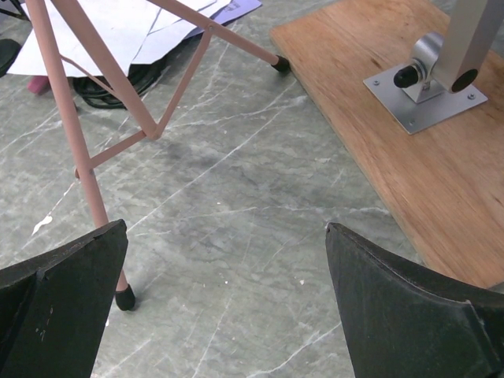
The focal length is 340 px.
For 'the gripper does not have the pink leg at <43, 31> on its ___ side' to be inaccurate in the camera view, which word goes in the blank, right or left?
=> left
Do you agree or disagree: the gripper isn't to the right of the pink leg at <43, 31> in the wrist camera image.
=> disagree
